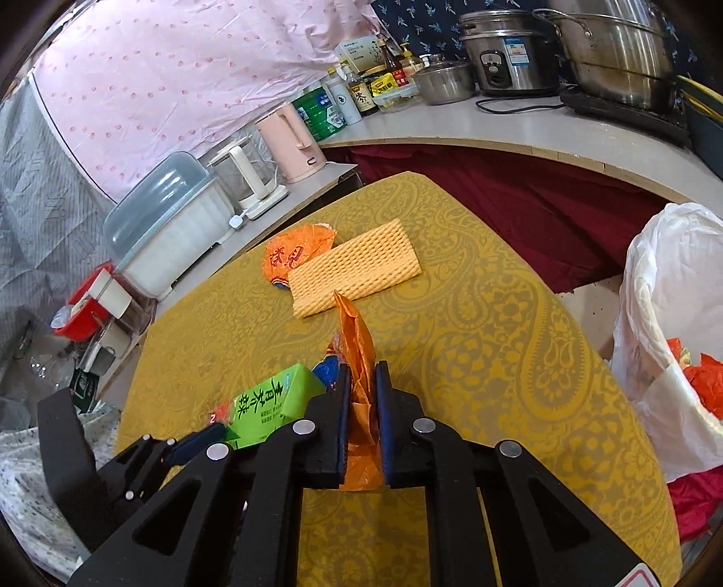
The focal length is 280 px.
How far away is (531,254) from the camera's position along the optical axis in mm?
587

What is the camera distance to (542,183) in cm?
40.7

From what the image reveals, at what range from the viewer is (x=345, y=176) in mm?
676

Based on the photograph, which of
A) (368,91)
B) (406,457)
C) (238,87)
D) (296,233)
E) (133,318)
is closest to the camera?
(406,457)

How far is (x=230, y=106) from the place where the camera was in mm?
685

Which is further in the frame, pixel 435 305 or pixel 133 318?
pixel 133 318

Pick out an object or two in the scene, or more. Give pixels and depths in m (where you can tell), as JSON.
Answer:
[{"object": "rice cooker", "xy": [511, 54]}, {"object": "covered dish rack", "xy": [167, 225], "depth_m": 0.577}, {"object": "white trash bag", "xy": [668, 316]}, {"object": "orange wrapper", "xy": [357, 342]}, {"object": "pink kettle", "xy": [293, 140], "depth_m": 0.698}, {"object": "yellow foam net", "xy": [357, 266]}]

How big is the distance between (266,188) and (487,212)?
0.58 m

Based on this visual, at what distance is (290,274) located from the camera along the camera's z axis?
299 millimetres

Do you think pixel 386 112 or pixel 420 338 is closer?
pixel 420 338

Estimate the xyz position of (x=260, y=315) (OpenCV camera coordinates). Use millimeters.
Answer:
(-132, 15, 341)

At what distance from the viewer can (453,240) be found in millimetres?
284

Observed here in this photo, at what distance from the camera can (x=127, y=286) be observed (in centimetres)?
58.1

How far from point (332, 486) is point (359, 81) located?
3.713ft

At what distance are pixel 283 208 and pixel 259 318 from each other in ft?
1.44

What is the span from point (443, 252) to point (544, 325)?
134 mm

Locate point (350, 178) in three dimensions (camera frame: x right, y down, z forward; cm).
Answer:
(-3.3, -33.0, 68.7)

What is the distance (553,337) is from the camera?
6.64 inches
